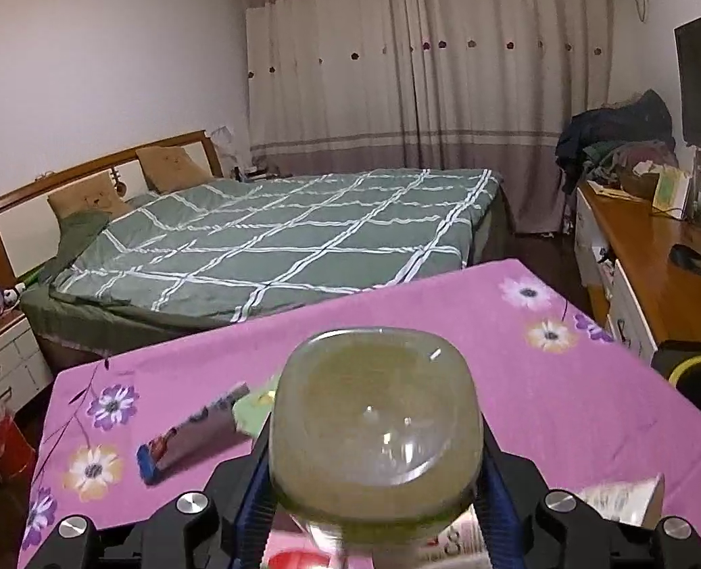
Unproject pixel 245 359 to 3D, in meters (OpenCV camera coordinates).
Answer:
(-0.119, 0.082, 0.452)

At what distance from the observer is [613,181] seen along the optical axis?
1829 millimetres

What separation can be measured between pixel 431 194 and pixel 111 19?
8.084 ft

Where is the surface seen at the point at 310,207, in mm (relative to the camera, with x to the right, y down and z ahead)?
(-191, -367, 1966)

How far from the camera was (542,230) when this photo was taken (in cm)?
294.3

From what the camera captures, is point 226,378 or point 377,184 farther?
point 377,184

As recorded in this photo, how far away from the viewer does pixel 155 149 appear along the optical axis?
2.531 m

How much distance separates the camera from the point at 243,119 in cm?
348.6

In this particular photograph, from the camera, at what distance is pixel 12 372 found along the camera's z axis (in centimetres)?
140.8

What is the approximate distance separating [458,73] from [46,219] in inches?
114.82

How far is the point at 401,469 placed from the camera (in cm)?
8.3

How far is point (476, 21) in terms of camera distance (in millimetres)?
2567

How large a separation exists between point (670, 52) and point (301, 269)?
7.730 ft

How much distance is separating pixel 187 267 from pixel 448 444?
1.435 meters

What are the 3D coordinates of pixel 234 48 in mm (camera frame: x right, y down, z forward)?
(-1051, -2131, 3214)

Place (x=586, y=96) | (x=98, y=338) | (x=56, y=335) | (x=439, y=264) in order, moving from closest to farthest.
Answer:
(x=439, y=264) → (x=98, y=338) → (x=56, y=335) → (x=586, y=96)

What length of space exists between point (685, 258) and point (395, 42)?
2714 mm

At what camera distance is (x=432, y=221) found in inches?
55.90

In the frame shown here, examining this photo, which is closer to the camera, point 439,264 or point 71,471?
point 71,471

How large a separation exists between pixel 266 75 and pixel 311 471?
383.8 cm

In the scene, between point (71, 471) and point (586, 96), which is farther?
point (586, 96)

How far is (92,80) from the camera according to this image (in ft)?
6.759

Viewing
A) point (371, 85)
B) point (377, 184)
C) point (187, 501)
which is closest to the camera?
point (187, 501)
